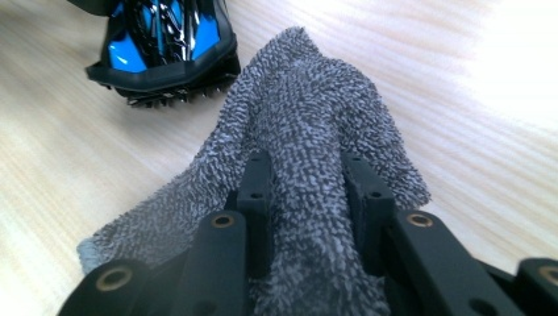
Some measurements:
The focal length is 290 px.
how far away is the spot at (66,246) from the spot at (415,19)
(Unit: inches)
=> About 8.8 inches
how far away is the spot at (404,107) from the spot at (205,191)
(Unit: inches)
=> About 4.4 inches
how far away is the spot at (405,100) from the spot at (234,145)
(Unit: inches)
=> About 3.9 inches
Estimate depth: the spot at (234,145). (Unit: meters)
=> About 0.105 meters
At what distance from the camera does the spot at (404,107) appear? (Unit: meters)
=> About 0.149 meters
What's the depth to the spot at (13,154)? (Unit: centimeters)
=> About 14.6 centimeters
